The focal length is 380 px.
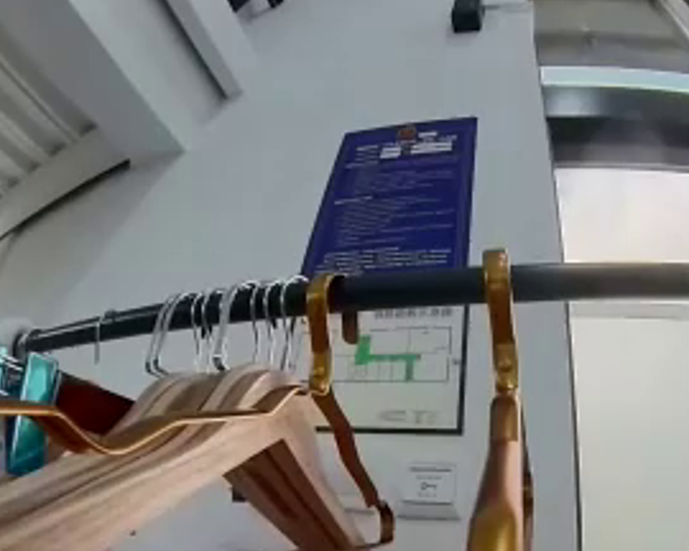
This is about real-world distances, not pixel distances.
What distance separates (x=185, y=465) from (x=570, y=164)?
4.407 feet

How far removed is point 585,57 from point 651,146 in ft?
3.414

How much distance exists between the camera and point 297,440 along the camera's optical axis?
0.795 feet

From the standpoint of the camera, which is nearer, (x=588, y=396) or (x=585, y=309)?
(x=588, y=396)

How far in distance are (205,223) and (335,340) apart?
1.818 ft

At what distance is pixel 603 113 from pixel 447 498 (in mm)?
1270

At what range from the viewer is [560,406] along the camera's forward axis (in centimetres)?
42.3

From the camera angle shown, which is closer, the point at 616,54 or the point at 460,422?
the point at 460,422

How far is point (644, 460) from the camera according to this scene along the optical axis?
21.57 inches

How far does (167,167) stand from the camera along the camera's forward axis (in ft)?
4.391

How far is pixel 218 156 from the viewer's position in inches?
47.20

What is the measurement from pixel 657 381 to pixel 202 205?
118.9cm

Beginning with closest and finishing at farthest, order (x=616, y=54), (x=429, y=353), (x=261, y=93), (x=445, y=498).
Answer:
(x=445, y=498) → (x=429, y=353) → (x=261, y=93) → (x=616, y=54)

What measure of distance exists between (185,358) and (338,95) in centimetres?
78.9

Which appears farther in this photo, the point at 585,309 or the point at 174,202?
the point at 174,202

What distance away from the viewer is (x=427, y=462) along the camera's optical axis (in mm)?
444

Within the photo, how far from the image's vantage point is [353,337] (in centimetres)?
29.4

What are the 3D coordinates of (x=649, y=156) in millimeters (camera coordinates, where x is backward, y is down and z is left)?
(-1026, -459, -931)

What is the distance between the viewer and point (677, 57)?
1.521 meters

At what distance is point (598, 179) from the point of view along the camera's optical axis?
1079 mm

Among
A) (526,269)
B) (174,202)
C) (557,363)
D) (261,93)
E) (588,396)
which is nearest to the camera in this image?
(526,269)

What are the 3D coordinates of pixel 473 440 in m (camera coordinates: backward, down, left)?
(-0.440, 0.206, -0.157)

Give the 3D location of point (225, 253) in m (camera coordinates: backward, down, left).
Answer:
(-0.890, -0.051, 0.255)
